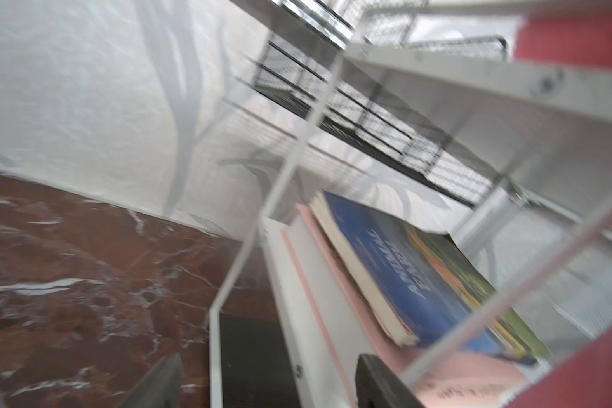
[request] Could you tell me the side and height adjustment to line the gripper up with the thin white leg at column 216, row 372?
[reply] 6.1 cm to the left, then 19.8 cm down
[request] What is the remaining forward travel for the fingers to reach the thin white leg at column 216, row 372?
[reply] 13.4 cm
